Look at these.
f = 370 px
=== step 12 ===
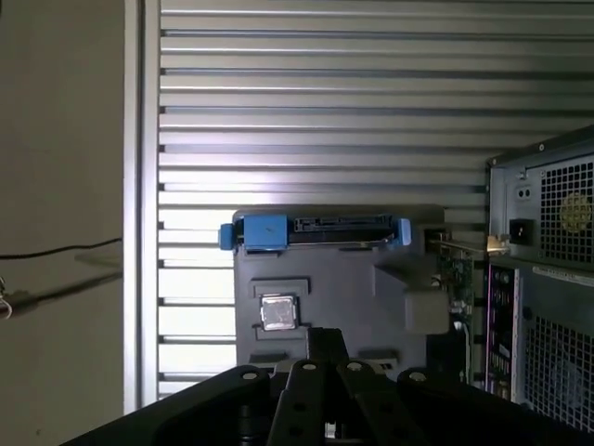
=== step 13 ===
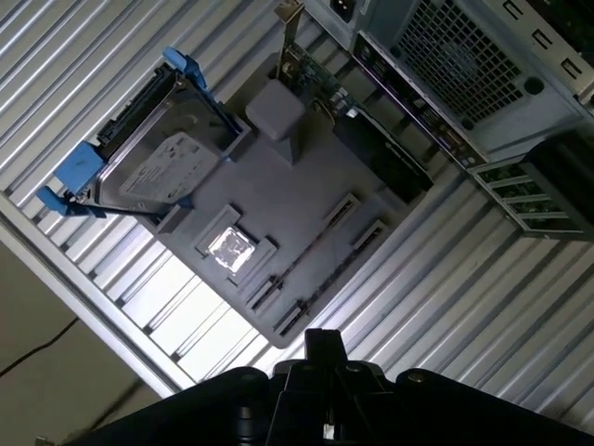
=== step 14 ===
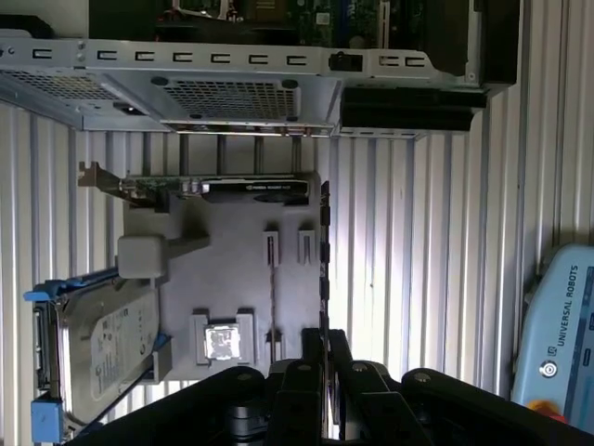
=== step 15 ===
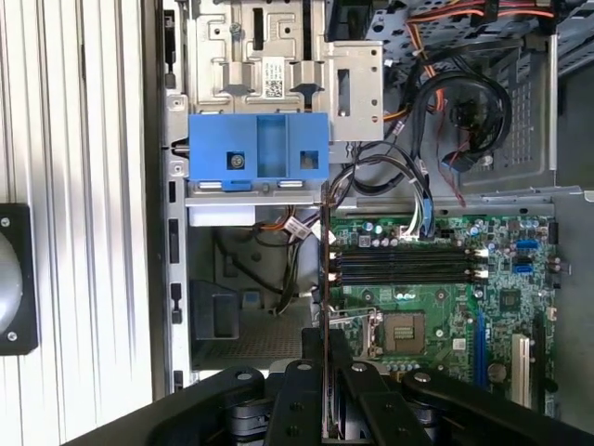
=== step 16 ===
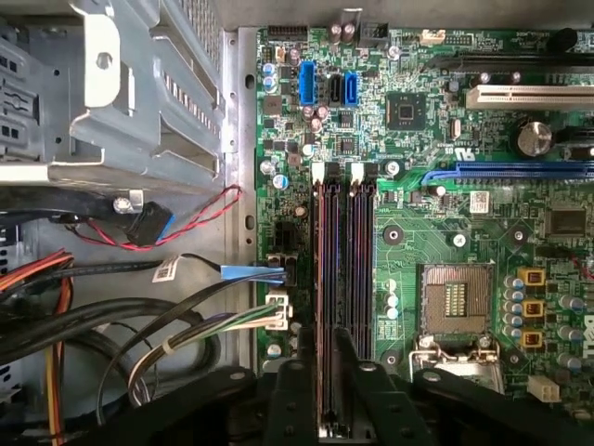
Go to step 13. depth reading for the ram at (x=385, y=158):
296 mm
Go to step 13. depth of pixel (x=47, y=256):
369 mm
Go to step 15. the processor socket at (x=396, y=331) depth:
374 mm
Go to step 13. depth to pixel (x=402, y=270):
366 mm
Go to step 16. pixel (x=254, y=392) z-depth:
101 mm
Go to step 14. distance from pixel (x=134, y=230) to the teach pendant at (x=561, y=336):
441 mm
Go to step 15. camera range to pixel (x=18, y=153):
386 mm
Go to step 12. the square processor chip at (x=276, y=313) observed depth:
362 mm
